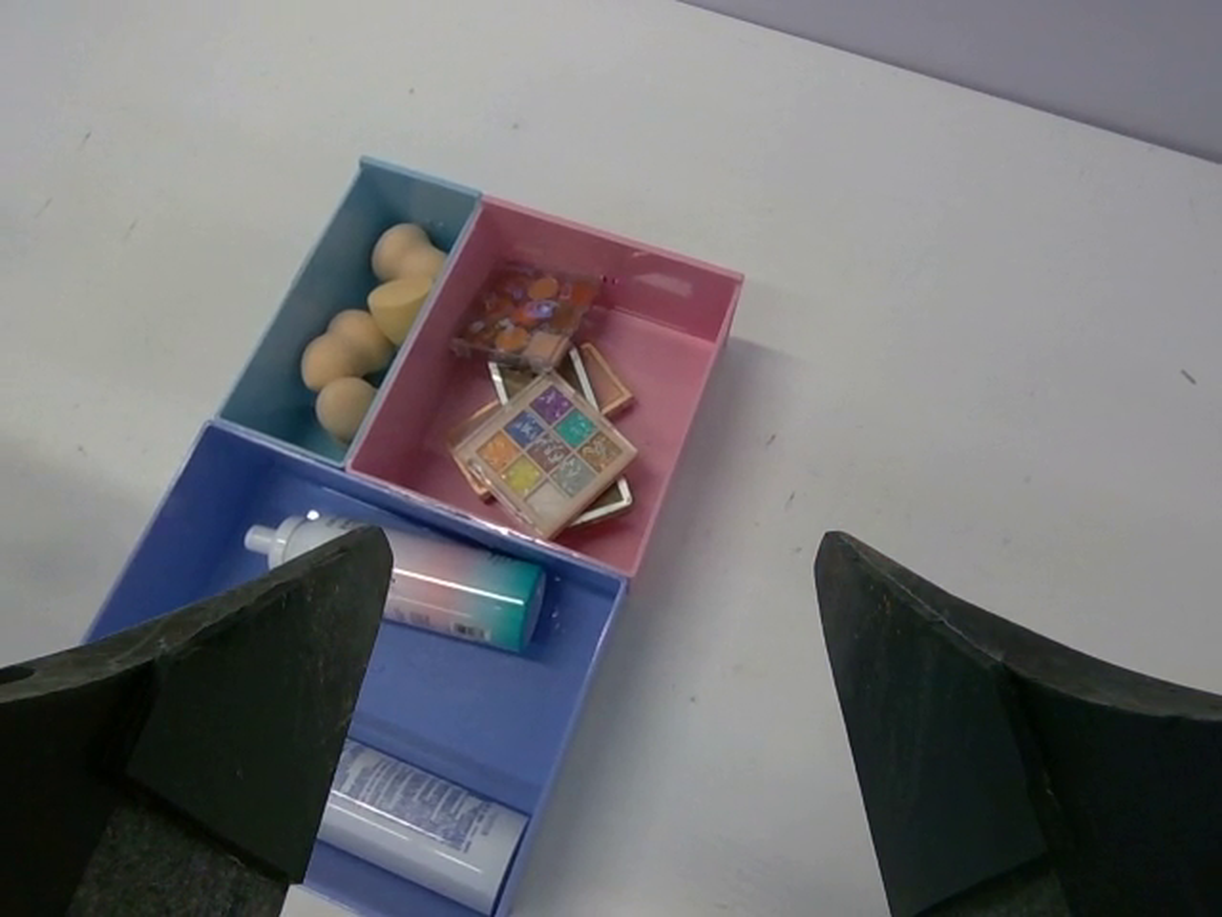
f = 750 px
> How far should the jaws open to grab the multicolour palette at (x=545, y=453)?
Just about 2.8 inches.
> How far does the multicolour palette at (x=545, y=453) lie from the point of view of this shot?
15.6 inches from the camera.
